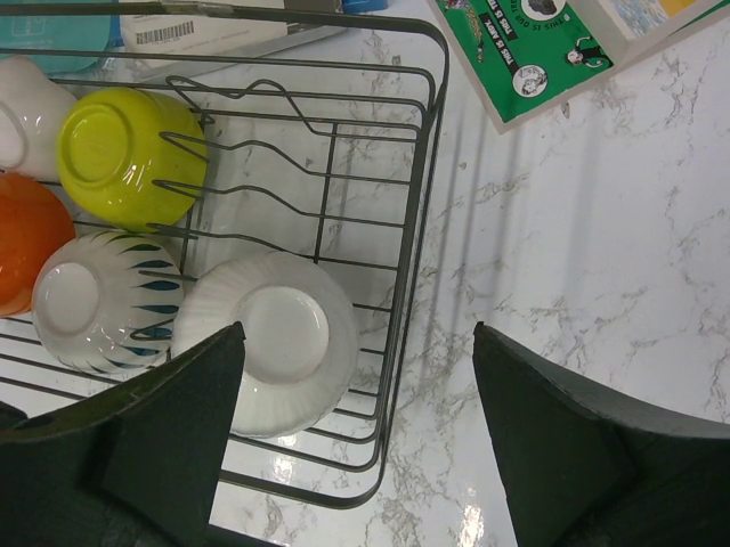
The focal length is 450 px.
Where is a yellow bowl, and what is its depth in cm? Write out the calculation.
Position in the image: (112, 153)
Edges: (101, 218), (162, 95)
Size in pixels = √((162 − 101)² + (218 − 95)²) = 137 px
Physical size ≈ 10.1 cm
Distance = focal length × physical size ÷ size in pixels = 450 × 10.1 ÷ 137 = 33.2 cm
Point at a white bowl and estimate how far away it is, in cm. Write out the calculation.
Position in the image: (294, 313)
Edges: (215, 268), (327, 412)
Size in pixels = √((327 − 215)² + (412 − 268)²) = 182 px
Physical size ≈ 10.6 cm
Distance = focal length × physical size ÷ size in pixels = 450 × 10.6 ÷ 182 = 26.2 cm
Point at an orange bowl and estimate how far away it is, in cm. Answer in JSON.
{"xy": [37, 227], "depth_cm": 33.6}
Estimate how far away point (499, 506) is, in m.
0.31
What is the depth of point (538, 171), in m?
0.32
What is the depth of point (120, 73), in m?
0.39
